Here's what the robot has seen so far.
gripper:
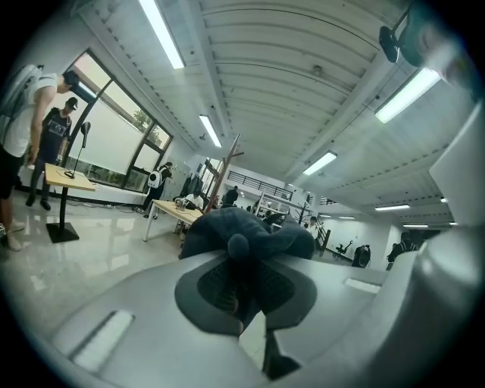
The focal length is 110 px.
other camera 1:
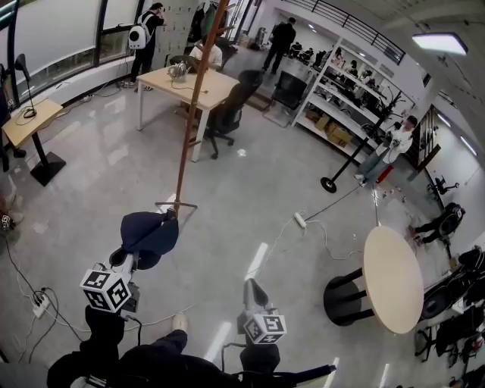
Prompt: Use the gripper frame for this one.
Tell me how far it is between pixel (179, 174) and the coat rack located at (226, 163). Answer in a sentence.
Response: It comes to 3.31 m.

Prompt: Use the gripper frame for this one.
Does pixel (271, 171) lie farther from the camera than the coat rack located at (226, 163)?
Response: Yes.

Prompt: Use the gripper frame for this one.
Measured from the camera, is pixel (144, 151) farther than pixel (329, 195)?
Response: No.

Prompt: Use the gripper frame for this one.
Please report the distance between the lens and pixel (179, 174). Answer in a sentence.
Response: Pixel (179, 174) sits about 3.47 m away.

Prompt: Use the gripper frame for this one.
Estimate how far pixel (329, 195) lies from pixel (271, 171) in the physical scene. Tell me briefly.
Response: Estimated: 2.42 m.

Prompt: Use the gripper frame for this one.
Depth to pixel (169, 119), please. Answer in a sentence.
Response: Its depth is about 2.56 m.

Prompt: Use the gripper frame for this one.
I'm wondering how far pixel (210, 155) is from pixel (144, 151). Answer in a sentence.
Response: I get 2.41 m.

